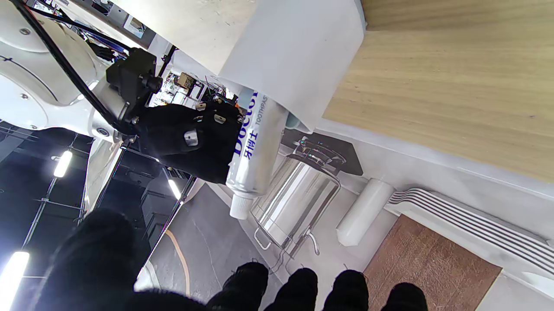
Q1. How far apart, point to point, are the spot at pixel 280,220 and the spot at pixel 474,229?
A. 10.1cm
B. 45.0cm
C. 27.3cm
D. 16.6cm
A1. B

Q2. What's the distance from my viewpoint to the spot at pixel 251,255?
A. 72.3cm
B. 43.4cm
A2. A

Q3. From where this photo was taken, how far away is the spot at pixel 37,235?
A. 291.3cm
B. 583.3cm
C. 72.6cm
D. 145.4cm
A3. A

